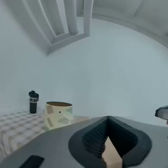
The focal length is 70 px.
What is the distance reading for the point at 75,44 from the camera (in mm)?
960

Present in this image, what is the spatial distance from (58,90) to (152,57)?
1669 millimetres

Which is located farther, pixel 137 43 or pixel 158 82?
pixel 137 43

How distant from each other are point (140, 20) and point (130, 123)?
2519 millimetres

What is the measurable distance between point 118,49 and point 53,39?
1.026 meters

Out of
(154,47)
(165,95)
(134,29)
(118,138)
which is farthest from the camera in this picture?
(134,29)

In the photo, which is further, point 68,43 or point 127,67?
point 68,43

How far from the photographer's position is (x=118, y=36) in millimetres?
931

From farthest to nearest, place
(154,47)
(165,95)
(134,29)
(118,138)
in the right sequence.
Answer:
(134,29) → (154,47) → (165,95) → (118,138)

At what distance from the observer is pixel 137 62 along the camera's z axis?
0.830 m

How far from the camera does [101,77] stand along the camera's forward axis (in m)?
0.851

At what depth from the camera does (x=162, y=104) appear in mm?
669

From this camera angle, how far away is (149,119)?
678 mm

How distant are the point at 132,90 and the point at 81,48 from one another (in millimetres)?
946

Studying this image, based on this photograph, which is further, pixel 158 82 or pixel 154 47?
pixel 154 47

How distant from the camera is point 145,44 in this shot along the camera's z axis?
2.831ft

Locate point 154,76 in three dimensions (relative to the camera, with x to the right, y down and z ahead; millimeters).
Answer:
(1182, -134, 761)

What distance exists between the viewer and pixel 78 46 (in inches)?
37.42

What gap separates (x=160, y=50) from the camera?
809 mm

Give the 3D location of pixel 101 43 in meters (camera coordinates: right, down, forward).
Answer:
(0.232, -0.616, 0.928)

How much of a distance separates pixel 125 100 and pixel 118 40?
3.215 ft

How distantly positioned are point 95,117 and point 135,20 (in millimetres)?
2502

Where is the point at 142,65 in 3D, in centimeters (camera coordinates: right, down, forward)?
(92.2, -30.0, 81.2)
